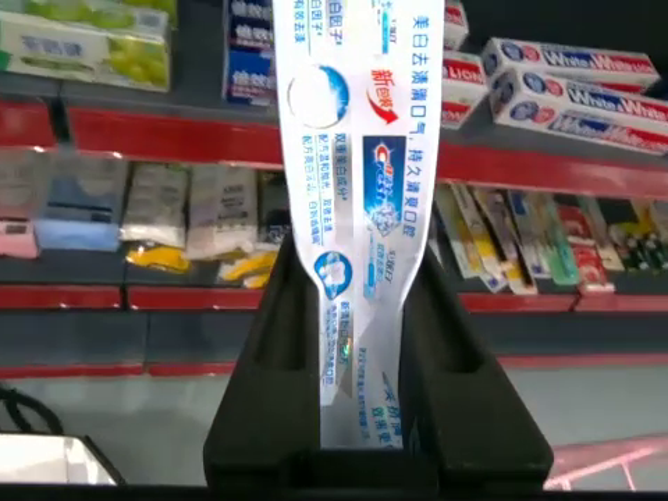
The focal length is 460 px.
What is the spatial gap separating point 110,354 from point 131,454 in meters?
0.255

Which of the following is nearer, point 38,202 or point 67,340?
point 38,202

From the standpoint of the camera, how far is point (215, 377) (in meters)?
1.172

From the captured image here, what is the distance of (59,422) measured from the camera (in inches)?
40.40

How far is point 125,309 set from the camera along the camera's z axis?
2.422 ft

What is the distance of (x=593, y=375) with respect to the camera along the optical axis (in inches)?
57.06

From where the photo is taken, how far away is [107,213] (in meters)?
0.706

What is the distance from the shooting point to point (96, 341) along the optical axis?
3.354 feet

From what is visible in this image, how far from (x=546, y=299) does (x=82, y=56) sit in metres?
0.884

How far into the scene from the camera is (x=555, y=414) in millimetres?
1374

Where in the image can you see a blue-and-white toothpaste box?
[350,167]

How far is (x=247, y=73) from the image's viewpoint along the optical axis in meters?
0.361

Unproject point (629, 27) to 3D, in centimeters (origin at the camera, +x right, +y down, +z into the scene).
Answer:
(42.5, -32.3, 68.5)

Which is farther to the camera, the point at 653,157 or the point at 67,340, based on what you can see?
the point at 67,340

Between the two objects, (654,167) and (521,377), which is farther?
(521,377)

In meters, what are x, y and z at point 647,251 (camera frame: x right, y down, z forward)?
(0.677, 0.001, 1.031)

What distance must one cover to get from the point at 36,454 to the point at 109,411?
196 millimetres

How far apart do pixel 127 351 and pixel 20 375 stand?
0.782 ft
